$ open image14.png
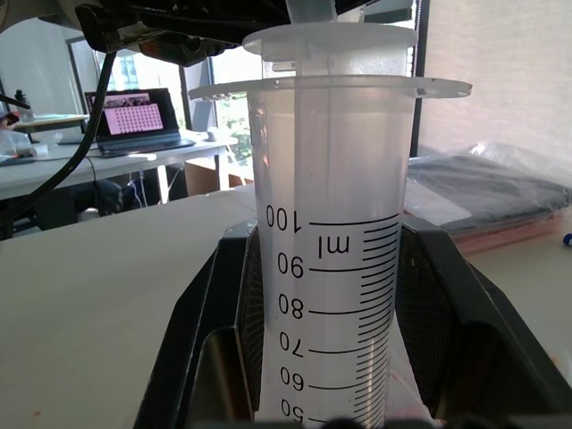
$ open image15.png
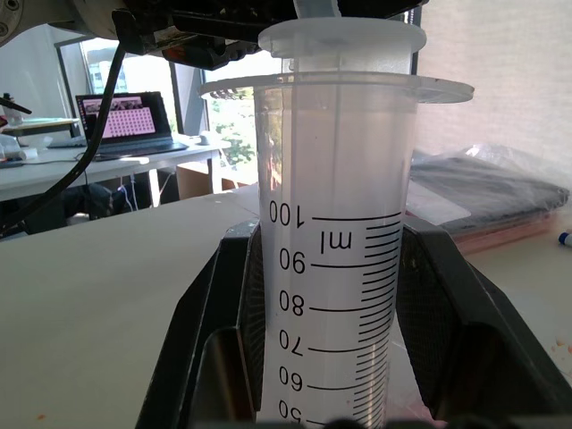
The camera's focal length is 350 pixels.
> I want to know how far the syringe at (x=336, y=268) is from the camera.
around 7.5cm
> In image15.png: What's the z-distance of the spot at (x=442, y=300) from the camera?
around 6.3cm
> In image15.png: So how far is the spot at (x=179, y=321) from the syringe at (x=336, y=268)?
around 3.3cm
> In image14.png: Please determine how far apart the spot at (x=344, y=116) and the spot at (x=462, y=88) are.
around 2.7cm
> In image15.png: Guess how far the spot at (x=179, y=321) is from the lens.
around 6.3cm
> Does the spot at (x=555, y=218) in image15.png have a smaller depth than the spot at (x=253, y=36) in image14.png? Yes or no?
no
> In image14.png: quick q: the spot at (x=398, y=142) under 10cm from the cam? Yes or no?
yes
